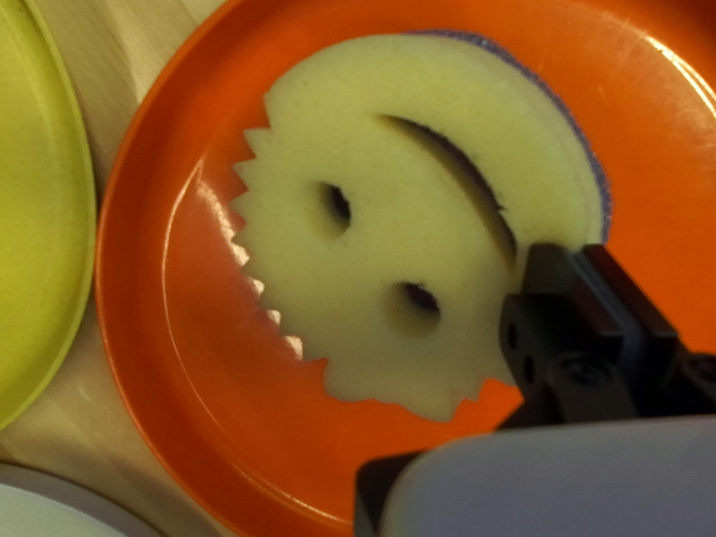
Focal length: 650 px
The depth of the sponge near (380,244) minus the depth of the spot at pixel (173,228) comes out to -5 centimetres.
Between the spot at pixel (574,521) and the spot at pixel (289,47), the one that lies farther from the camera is the spot at pixel (289,47).
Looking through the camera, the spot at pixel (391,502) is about 8 centimetres away.
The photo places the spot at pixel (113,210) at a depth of 20 centimetres.
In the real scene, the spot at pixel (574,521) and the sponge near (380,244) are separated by 11 centimetres, point to point.
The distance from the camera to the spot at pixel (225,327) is 24 centimetres.
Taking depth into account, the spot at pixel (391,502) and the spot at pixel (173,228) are 17 centimetres apart.
